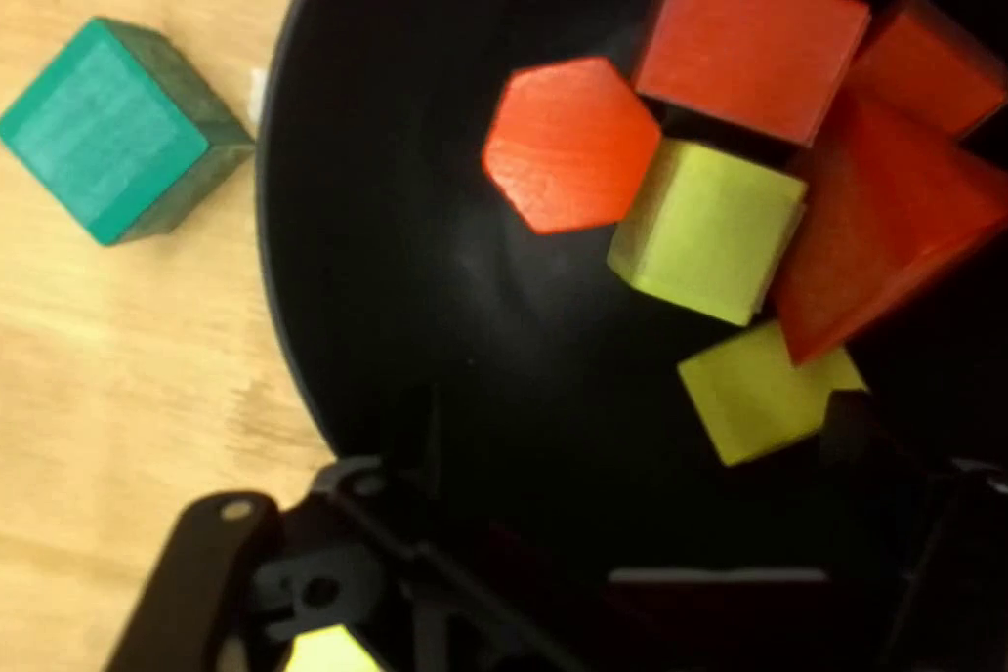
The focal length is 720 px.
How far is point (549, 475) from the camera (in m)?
0.173
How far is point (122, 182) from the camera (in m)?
0.170
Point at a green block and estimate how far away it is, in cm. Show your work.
Position in the image: (109, 137)
Opposite edges: (54, 198), (192, 66)
Size in pixels = √((192 − 54)² + (198 − 66)²) = 191 px
Actual size ≈ 4.7 cm
Depth = focal length × actual size ÷ size in pixels = 720 × 4.7 ÷ 191 = 17.7 cm
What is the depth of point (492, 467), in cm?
16.8
